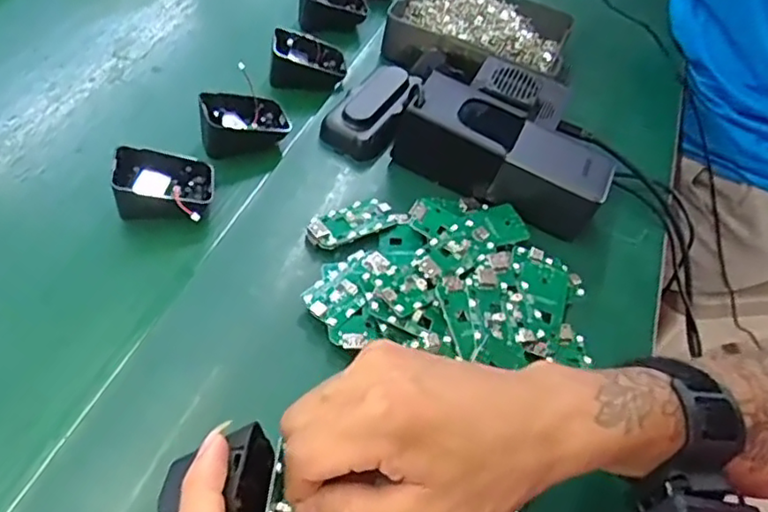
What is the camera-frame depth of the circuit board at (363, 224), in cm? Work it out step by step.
Edge pixels: (312, 245), (403, 212)
Physical size across the view ≈ 6.9 cm
Apparent size = sqrt((403 - 312)^2 + (245 - 212)^2) = 97 px
Focal length ≈ 630 px
Distance from the camera = focal length * physical size / apparent size = 630 * 6.9 / 97 = 44.8 cm
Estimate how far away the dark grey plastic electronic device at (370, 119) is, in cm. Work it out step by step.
Edge pixels: (395, 66), (345, 155)
Physical size across the view ≈ 8.4 cm
Apparent size = sqrt((395 - 345)^2 + (155 - 66)^2) = 102 px
Distance from the camera = focal length * physical size / apparent size = 630 * 8.4 / 102 = 51.9 cm
